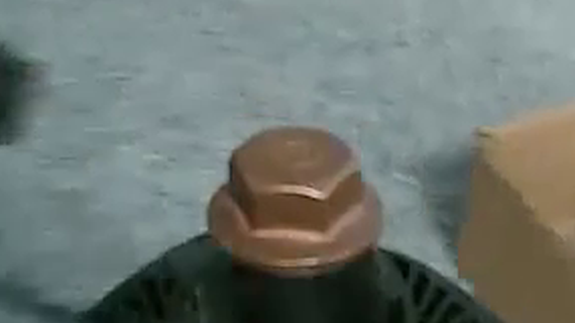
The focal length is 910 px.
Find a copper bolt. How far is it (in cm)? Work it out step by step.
Pixel: (295, 214)
Edge pixels: (210, 201), (378, 201)
Size in the image = 378 − 210 = 168 px
Actual size ≈ 1.9 cm
Depth = focal length × actual size / size in the image = 910 × 1.9 / 168 = 10.3 cm
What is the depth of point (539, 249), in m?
0.238
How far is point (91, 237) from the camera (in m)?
0.275
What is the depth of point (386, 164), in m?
0.315
